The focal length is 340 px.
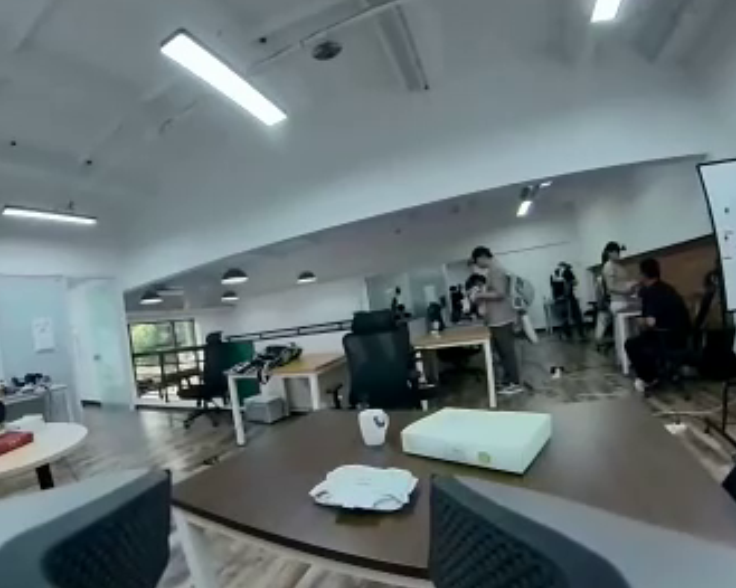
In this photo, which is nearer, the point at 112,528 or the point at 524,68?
the point at 112,528

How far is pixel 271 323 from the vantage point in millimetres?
6037

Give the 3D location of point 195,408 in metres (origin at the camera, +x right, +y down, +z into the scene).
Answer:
(-2.638, 1.784, 4.611)

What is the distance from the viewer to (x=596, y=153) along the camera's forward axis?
2990mm

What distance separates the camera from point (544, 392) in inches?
142.50

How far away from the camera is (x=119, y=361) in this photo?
4816mm

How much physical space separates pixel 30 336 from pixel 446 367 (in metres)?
6.38

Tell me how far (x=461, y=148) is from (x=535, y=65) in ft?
4.17

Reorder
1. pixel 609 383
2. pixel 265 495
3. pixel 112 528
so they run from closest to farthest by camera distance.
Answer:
pixel 112 528 < pixel 265 495 < pixel 609 383

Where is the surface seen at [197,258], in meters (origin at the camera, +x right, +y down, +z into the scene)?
(-2.478, -0.559, 4.550)

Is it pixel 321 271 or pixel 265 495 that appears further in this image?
pixel 321 271

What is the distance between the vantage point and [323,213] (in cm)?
392.1

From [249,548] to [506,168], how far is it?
12.317ft

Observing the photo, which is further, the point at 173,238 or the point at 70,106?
the point at 173,238

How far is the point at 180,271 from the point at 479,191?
13.958ft

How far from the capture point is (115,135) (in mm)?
3279

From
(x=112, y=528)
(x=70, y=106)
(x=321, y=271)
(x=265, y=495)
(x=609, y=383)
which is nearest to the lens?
(x=112, y=528)

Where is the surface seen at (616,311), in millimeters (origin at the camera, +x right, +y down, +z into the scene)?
(3135, 185, 3924)

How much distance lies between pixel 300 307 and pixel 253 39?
13.818 ft

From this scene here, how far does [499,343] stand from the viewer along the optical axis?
3.85m

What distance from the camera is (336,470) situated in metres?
0.74

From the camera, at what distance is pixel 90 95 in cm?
252.3

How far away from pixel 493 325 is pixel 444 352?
52.96 inches
